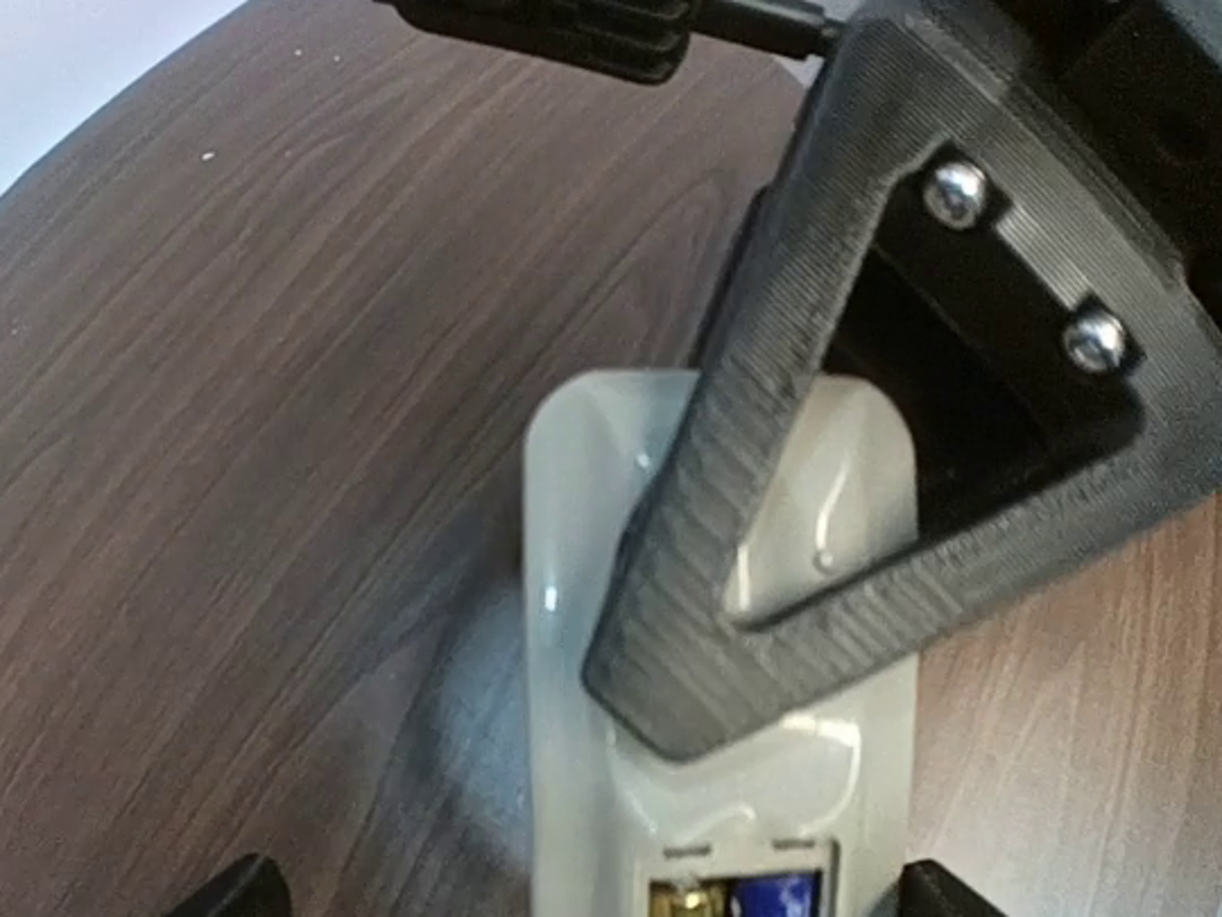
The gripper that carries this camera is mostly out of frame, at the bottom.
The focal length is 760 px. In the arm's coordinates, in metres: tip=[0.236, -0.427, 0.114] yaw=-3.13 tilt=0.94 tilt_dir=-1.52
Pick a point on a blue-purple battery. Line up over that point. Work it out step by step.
Blue-purple battery: pixel (775, 911)
Where the gripper would land: (588, 911)
Offset right in the picture ≈ 0.023 m
Offset up in the picture ≈ 0.000 m
Picture right, in the arm's axes = (cos(yaw), sin(yaw)) = (cos(-3.13), sin(-3.13)) = (-1.000, -0.012)
Picture up, in the arm's axes = (-sin(yaw), cos(yaw)) = (0.012, -1.000)
Move = offset right * picture right + offset up * picture up = 0.023 * (-1.000, -0.012) + 0.000 * (0.012, -1.000) = (-0.023, 0.000) m
Goal = tip + move = (0.236, -0.427) + (-0.023, 0.000) = (0.213, -0.427) m
Length of the move = sqrt((-0.023)^2 + 0.000^2) = 0.023 m
Lined up already (within 0.02 m)? 0.023 >= 0.02, so no
